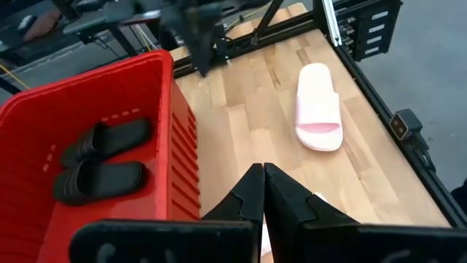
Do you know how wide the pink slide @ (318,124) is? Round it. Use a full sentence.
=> From the image, the width of the pink slide @ (318,124) is estimated at 9 cm.
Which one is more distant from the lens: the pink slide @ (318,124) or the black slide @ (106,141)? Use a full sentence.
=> Of the pink slide @ (318,124) and the black slide @ (106,141), the one with the larger depth is the black slide.
